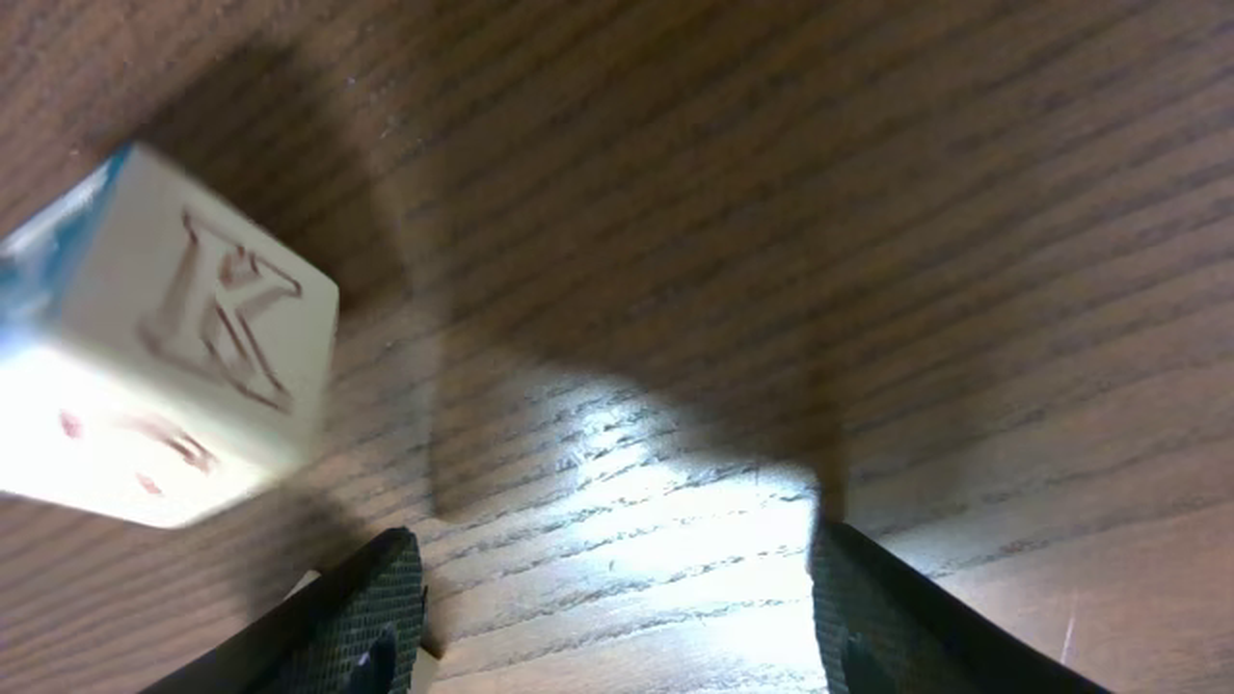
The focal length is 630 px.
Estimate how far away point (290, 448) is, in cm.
7.2
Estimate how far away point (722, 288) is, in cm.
8.3
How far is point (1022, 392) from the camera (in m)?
0.08
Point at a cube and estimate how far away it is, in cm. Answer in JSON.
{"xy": [168, 315], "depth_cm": 6.3}
